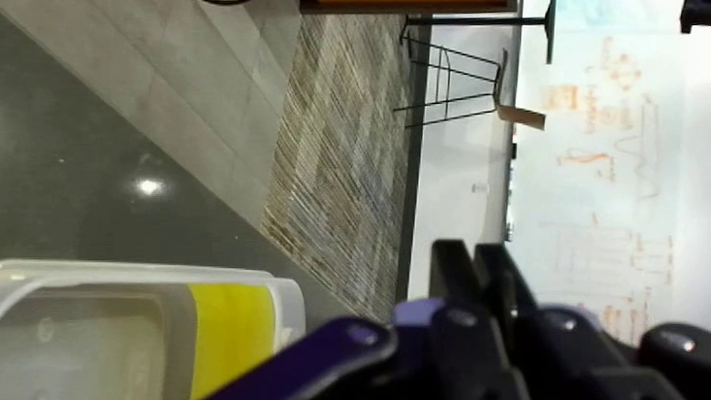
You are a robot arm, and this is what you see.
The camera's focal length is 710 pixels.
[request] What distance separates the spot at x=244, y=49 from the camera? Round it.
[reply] Looks like 8 ft.
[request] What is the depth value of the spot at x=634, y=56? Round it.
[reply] Depth: 16 ft.
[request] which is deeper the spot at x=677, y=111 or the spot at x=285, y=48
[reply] The spot at x=677, y=111.
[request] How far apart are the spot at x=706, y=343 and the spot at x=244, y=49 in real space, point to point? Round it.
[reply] My estimate is 8 ft.
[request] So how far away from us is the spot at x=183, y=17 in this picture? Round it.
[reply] Somewhere near 7 ft.
